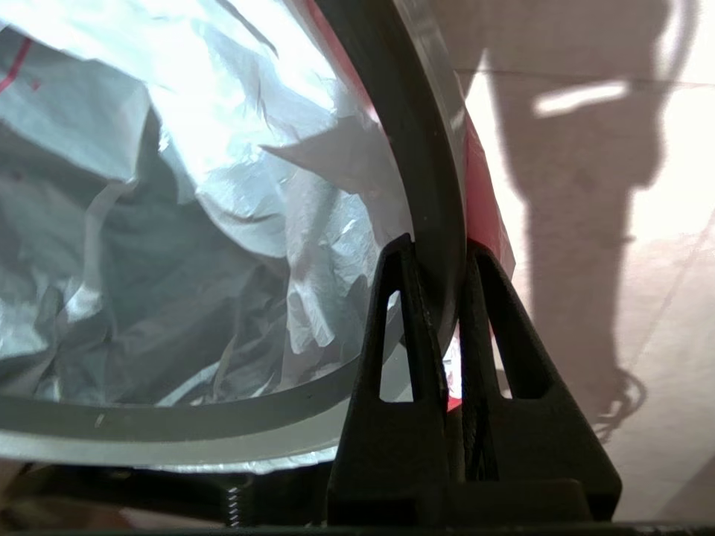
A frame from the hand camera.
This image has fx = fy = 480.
**Question:** Quick one: depth of point [476, 260]?
**Answer:** 11.5 cm.

**Question:** Work out how far point [195, 196] is from the camera's viewpoint.
**Answer:** 22.8 cm.

**Question:** Need depth of point [17, 448] from the camera.
**Answer:** 20.7 cm.

**Question:** Compare the depth of point [167, 287] and point [205, 459]; which is closer to the camera?
**Answer:** Point [205, 459].

**Question:** Camera-to-point [547, 165] range?
**Answer:** 39.3 cm.

**Question:** Less than 100 cm between the lens and point [576, 237]? True or false?
**Answer:** True.

**Question:** Distance between point [476, 260] and point [547, 165] please
**Answer:** 31.8 cm.

